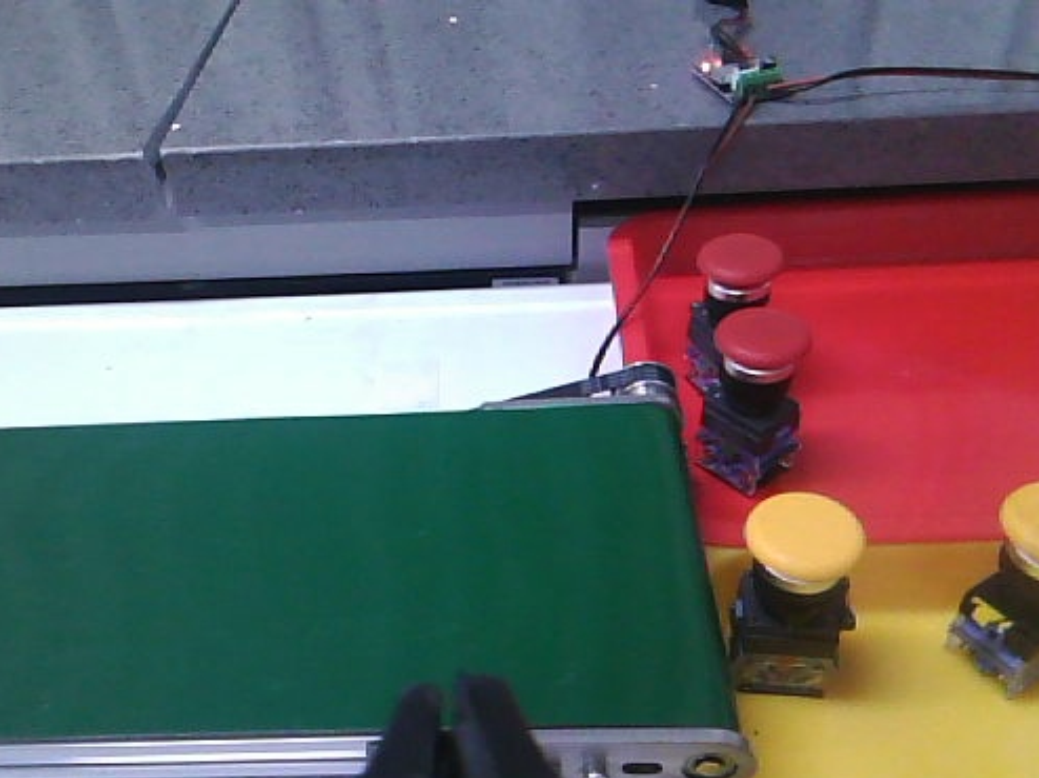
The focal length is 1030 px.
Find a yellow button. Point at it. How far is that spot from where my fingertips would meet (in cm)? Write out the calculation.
Where the fingertips would meet: at (472, 764), depth ~ 11.7 cm
Yellow button: at (804, 537), depth ~ 33.9 cm
Forward = object depth - fingertip depth = 33.9 - 11.7 = 22.2 cm
Right of the fingertips ~ 11.4 cm
Down from the fingertips ~ -1.3 cm
Distance = sqrt(forward**2 + right**2 + down**2) = sqrt(22.2**2 + 11.4**2 + (-1.3)**2) = 25.0 cm
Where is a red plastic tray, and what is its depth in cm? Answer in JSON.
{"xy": [960, 379], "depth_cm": 50.1}
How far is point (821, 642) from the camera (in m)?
0.360
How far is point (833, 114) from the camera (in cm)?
51.5
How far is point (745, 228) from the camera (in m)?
0.563
